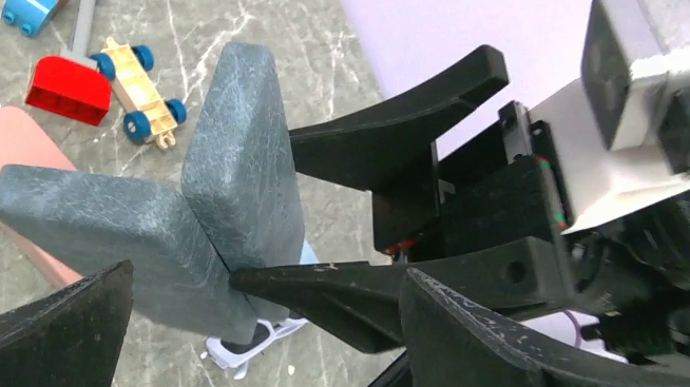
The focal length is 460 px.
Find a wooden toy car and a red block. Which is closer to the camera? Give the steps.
Wooden toy car: pixel (152, 117), depth ≈ 45.2 cm
Red block: pixel (69, 91), depth ≈ 39.3 cm
Comparison: 39.3 < 45.2
Answer: red block
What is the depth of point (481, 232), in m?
0.185
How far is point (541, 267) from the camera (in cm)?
14.7
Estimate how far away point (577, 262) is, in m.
0.207
